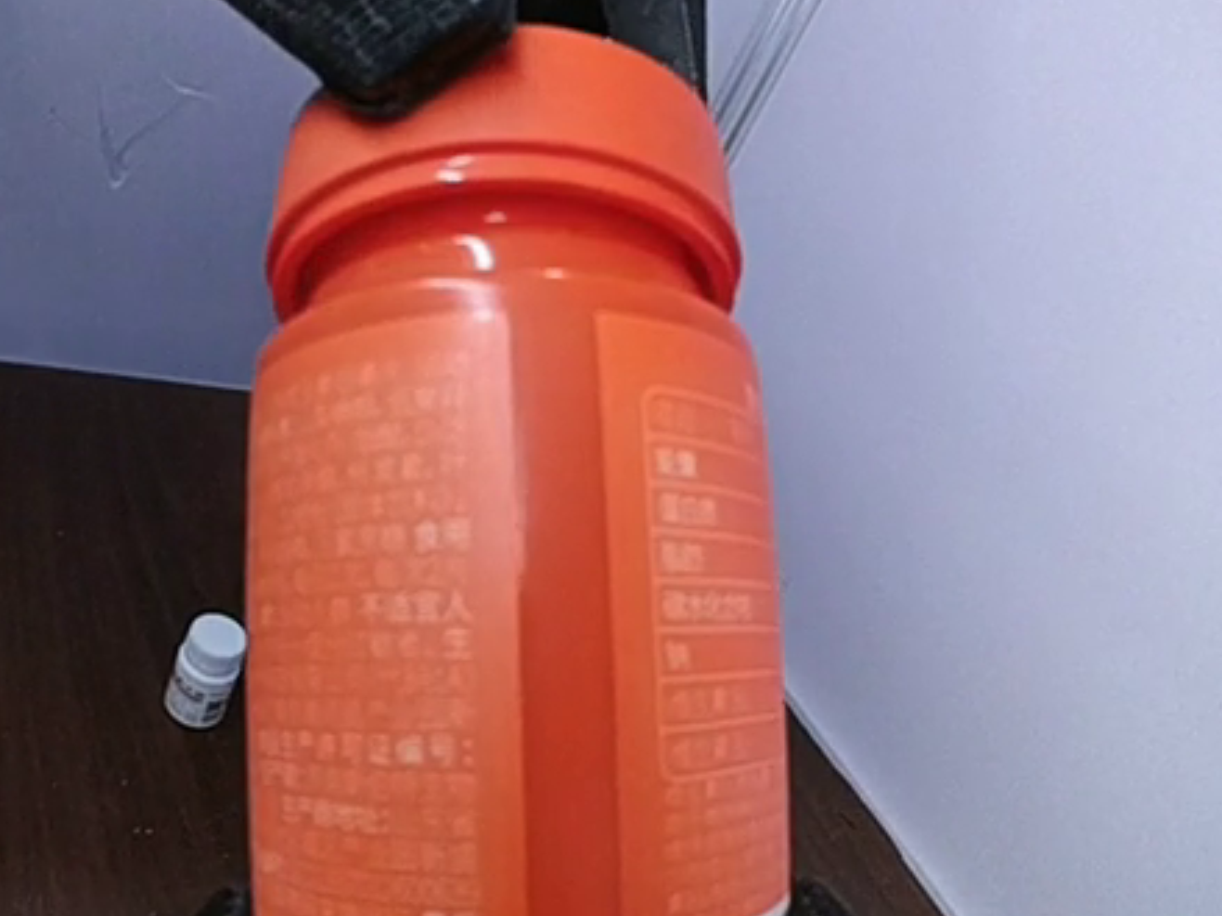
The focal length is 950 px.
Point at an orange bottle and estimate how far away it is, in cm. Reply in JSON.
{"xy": [516, 733], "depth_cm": 6.7}
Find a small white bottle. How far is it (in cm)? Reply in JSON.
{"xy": [207, 669], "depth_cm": 43.8}
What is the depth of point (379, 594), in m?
0.07
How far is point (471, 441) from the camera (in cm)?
7.2
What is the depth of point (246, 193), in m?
0.71
